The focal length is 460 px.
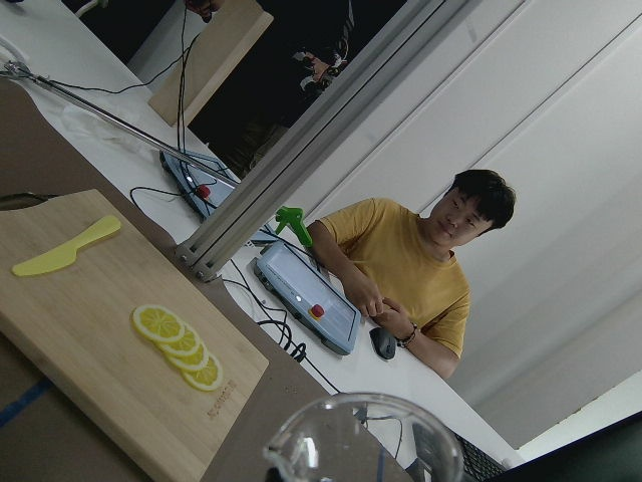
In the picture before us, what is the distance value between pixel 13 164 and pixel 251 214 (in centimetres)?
29.1

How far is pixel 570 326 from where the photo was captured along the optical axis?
227.2 centimetres

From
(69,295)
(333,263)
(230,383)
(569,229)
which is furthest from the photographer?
(569,229)

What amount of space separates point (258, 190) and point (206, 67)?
0.74 metres

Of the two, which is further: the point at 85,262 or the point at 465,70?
the point at 465,70

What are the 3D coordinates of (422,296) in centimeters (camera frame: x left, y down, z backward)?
(-32.4, 18.5, -149.6)

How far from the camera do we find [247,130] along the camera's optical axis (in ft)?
5.22

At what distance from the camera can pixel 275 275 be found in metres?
1.03

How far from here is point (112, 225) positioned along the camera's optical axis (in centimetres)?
57.4

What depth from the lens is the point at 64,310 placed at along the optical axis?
0.44 metres

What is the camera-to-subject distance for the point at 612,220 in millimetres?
2390

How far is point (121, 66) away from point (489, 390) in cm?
221.3

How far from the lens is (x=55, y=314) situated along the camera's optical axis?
1.420 feet

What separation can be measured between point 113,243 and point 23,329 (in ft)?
0.59

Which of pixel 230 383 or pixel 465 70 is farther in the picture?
pixel 465 70

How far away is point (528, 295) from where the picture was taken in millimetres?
2562

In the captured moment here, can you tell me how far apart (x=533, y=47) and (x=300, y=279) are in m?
1.84

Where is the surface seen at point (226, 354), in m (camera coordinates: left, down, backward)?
(0.118, 0.141, -0.568)

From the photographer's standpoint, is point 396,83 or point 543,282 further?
point 543,282

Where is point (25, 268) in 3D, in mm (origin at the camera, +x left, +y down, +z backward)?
(283, 28, -441)

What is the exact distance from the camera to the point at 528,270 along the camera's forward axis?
2.53 m

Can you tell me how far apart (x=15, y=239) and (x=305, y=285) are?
27.94 inches

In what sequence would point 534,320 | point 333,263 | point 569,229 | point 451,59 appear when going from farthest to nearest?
1. point 534,320
2. point 569,229
3. point 451,59
4. point 333,263
